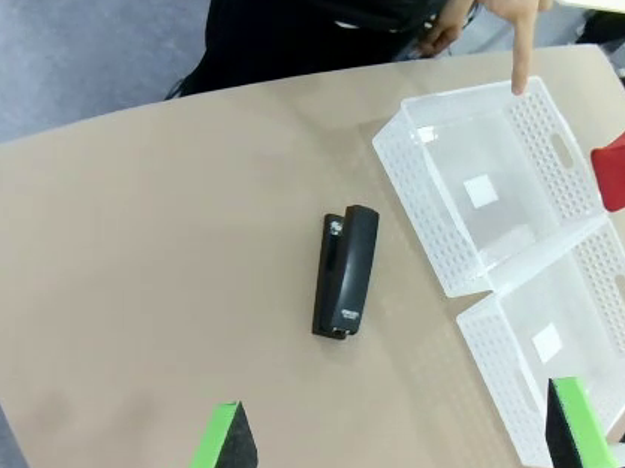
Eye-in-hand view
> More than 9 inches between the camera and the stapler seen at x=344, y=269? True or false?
True
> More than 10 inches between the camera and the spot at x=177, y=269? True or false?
True
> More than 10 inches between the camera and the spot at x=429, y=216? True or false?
True
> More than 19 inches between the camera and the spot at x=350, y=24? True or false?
True
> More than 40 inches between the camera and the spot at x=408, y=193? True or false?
False
